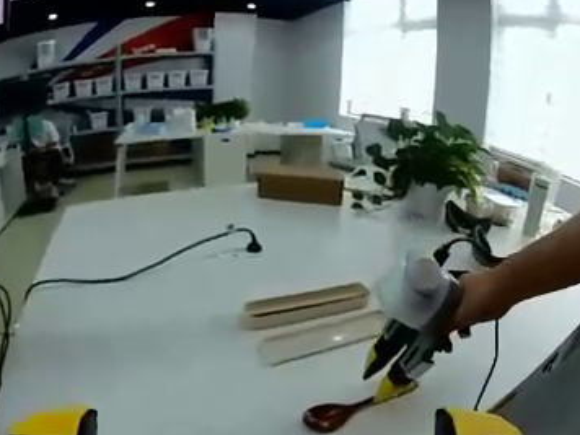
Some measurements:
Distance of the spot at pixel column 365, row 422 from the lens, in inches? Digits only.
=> 14.6
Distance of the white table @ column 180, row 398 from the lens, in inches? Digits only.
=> 15.5
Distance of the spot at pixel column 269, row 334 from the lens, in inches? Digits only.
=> 21.0
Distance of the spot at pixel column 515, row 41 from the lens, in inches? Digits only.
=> 84.8
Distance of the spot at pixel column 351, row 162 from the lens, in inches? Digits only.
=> 135.3
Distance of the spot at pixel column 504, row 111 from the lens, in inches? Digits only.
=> 94.9
